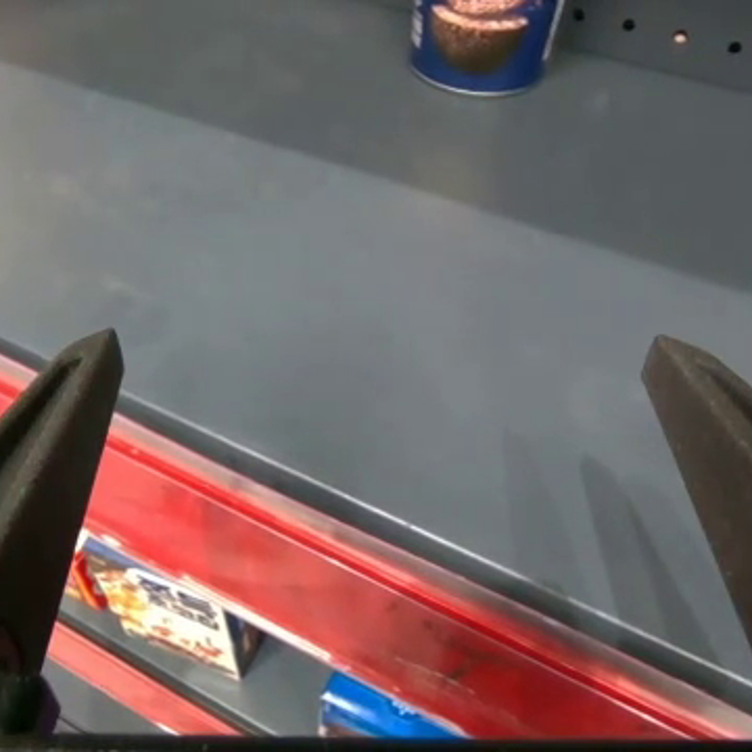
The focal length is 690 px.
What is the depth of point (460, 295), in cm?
21.2
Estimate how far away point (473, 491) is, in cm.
17.0
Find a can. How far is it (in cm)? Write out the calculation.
Position in the image: (483, 40)
Opposite edges: (412, 48), (552, 48)
Span in the image = 552 - 412 = 140 px
Actual span ≈ 6.1 cm
Depth = focal length * actual span / span in the image = 690 * 6.1 / 140 = 30.1 cm
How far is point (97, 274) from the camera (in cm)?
21.8
